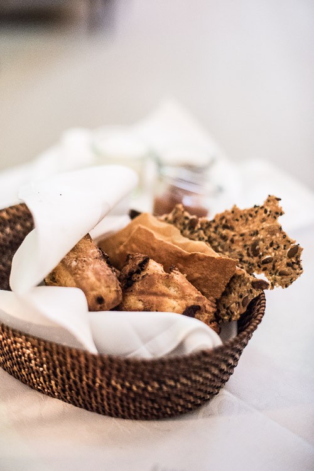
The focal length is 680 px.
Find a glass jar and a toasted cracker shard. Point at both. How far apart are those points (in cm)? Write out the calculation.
Glass jar: at (183, 188), depth ≈ 72.8 cm
Toasted cracker shard: at (247, 248), depth ≈ 54.4 cm
Gap across the image ≈ 7.5 cm
Depth gap = 72.8 - 54.4 = 18.4 cm
Distance = √(gap across the image² + depth gap²) = √(7.5² + 18.4²) = 19.9 cm
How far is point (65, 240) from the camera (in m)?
0.482
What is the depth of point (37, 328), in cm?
46.7
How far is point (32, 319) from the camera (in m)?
0.465
